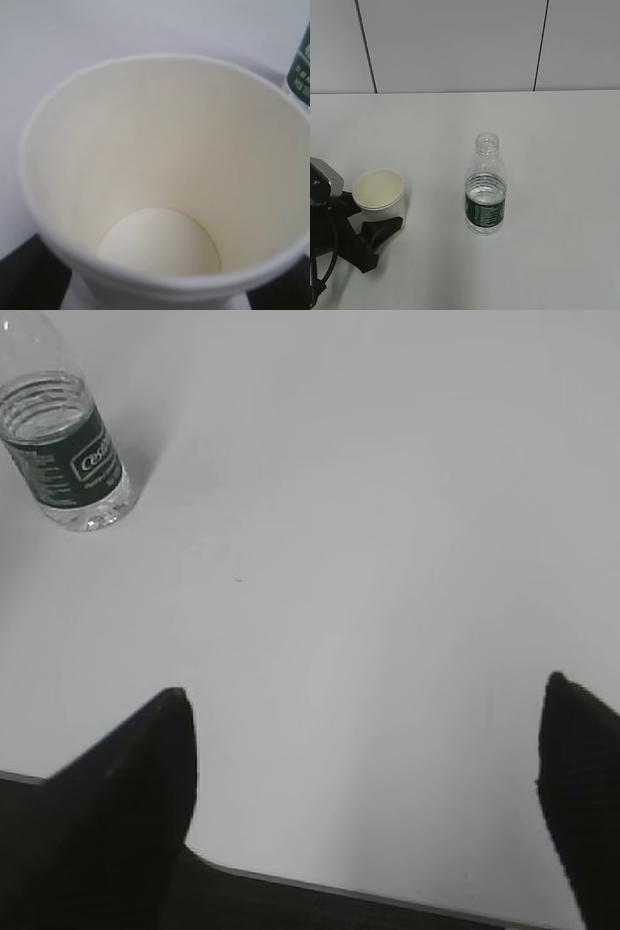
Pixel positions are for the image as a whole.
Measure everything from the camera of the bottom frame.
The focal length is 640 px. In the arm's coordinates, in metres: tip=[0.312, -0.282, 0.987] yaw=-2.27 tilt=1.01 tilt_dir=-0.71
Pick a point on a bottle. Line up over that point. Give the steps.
Bottle: at (57, 426)
Spot straight below the gripper: (355, 900)
Gap right in the picture ≈ -0.166 m
Gap up in the picture ≈ 0.235 m
Picture right, in the arm's axes = (cos(yaw), sin(yaw)) = (cos(-2.27), sin(-2.27)) = (-0.644, -0.765)
Picture up, in the arm's axes = (-sin(yaw), cos(yaw)) = (0.765, -0.644)
Move = gap right × picture right + gap up × picture up = -0.166 × (-0.644, -0.765) + 0.235 × (0.765, -0.644) = (0.287, -0.024) m
New position = tip + move = (0.312, -0.282) + (0.287, -0.024) = (0.599, -0.306) m
Distance to move = √(0.287² + (-0.024)²) = 0.288 m
Lined up before the move (within 0.02 m)? 0.288 ≥ 0.02, so no
